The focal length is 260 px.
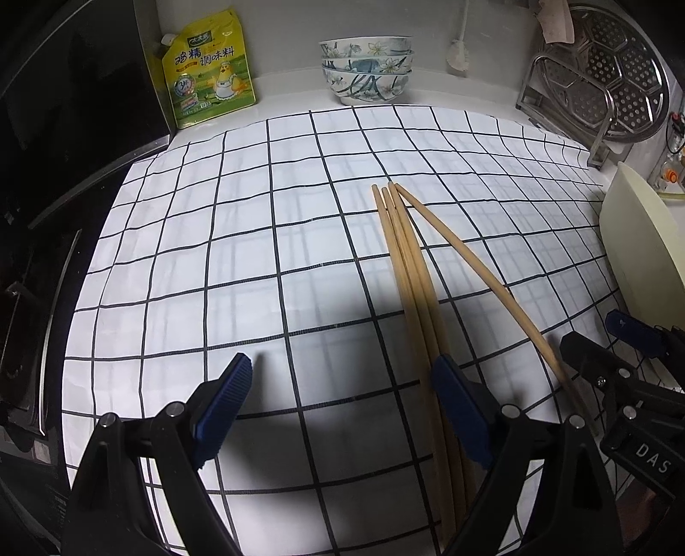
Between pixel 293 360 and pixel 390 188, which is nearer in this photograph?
pixel 293 360

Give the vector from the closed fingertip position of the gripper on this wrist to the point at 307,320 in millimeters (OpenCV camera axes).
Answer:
(-18, -17, 7)

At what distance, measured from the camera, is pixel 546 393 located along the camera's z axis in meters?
0.111

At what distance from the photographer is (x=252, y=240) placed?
0.166 meters

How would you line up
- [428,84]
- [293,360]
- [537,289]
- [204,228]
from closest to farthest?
[293,360]
[537,289]
[204,228]
[428,84]

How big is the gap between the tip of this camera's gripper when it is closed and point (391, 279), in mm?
53

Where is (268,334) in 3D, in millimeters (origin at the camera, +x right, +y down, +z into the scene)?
(-39, 25, 133)

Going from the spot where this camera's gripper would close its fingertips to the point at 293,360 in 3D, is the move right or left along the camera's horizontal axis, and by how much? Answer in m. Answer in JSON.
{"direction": "left", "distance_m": 0.024}

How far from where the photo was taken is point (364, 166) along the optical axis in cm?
20.8

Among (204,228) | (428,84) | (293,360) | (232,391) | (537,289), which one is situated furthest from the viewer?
(428,84)

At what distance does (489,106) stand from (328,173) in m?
0.413

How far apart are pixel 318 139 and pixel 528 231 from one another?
0.691 ft

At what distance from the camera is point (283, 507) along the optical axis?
0.087 metres

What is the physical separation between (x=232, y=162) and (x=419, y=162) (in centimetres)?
17.4

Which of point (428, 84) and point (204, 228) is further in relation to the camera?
point (428, 84)

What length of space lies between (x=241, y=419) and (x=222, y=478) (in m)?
0.035

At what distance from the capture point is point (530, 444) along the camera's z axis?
5.0cm

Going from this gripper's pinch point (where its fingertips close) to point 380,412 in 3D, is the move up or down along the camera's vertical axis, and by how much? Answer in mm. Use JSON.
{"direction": "down", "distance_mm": 25}

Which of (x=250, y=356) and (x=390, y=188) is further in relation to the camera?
(x=390, y=188)

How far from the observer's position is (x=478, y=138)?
248 millimetres

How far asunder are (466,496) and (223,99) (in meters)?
0.481

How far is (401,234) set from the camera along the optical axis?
0.542 ft

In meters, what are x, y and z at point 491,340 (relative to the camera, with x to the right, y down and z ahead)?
(0.086, 0.031, 0.131)

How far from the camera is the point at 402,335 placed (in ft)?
0.440

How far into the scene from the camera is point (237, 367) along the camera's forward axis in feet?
0.321

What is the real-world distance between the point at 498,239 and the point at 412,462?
16.1 cm

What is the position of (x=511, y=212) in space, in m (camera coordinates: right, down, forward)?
(0.149, -0.065, 0.188)
